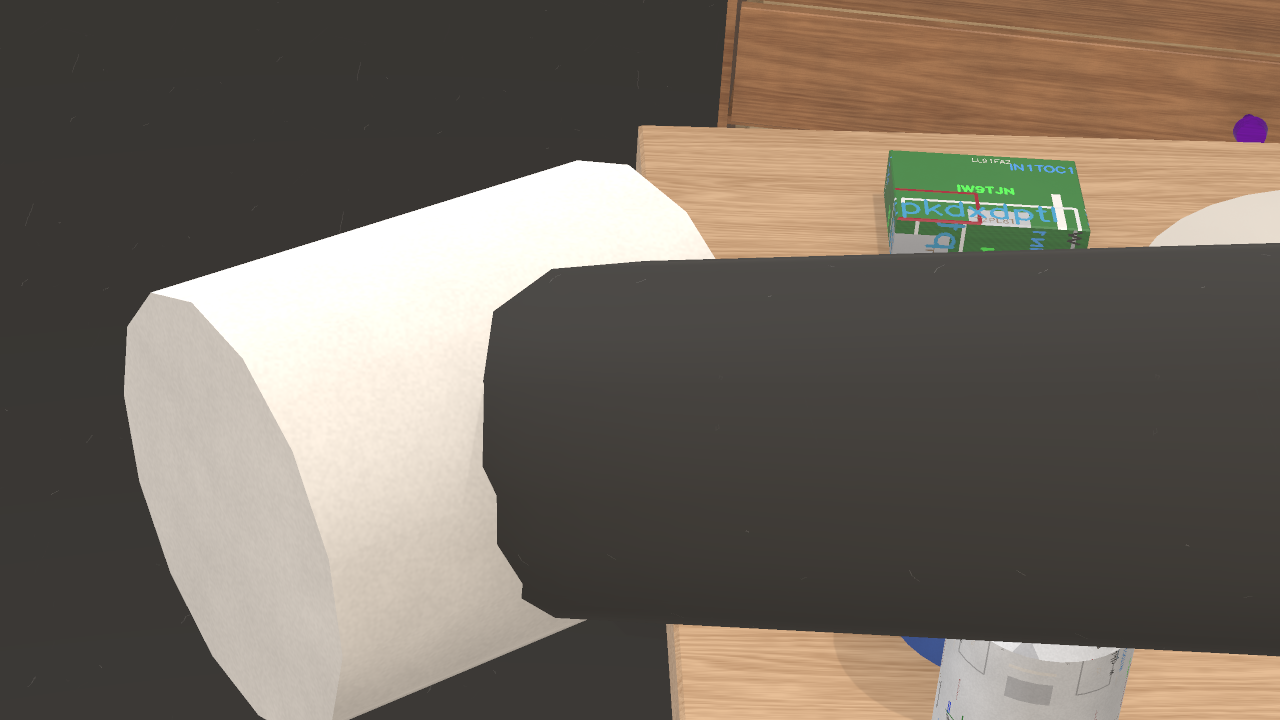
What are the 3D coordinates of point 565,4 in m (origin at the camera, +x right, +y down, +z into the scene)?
(-0.099, -0.475, 3.298)

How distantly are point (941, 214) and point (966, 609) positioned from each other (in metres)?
0.89

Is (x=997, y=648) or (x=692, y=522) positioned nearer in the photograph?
(x=692, y=522)

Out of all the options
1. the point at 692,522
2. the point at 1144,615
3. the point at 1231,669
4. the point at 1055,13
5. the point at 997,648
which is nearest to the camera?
the point at 1144,615

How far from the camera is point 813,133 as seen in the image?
1.32m

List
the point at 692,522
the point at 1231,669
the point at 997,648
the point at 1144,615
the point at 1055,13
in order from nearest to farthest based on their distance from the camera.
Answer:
1. the point at 1144,615
2. the point at 692,522
3. the point at 997,648
4. the point at 1231,669
5. the point at 1055,13

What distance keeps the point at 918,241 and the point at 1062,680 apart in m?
0.40

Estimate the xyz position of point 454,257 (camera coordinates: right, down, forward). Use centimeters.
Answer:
(-2.7, -1.5, 36.5)

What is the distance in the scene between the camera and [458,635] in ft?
1.18

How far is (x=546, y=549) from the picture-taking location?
13.79 inches

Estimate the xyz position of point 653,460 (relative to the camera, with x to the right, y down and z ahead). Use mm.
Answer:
(2, 14, 337)

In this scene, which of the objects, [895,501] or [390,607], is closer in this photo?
[895,501]

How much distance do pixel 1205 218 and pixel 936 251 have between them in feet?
0.45

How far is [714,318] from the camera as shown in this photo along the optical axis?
340 millimetres

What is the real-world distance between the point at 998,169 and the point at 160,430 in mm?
907

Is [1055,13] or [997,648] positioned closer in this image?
[997,648]

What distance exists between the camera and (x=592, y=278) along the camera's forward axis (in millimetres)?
359

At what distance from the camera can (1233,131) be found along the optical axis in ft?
6.63

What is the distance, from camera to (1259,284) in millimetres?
307

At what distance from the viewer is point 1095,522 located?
30.8 cm

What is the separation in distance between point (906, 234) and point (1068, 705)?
1.315 ft

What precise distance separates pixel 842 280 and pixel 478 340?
54mm

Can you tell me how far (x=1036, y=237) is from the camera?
1.21m
